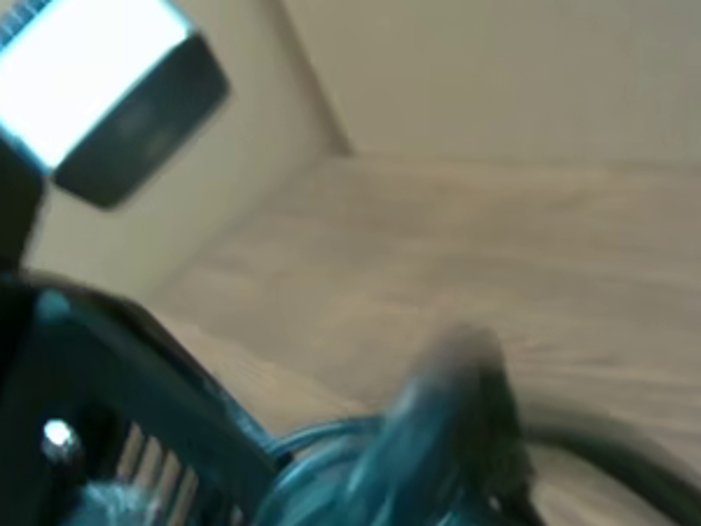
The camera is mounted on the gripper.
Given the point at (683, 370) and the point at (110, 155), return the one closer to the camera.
point at (110, 155)
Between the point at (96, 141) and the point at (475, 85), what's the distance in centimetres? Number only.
77.9
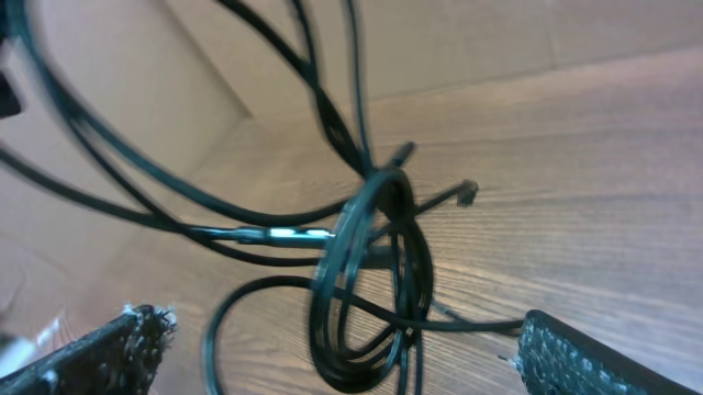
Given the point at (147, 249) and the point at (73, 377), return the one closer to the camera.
point at (73, 377)
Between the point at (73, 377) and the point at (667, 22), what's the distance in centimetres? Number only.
65.5
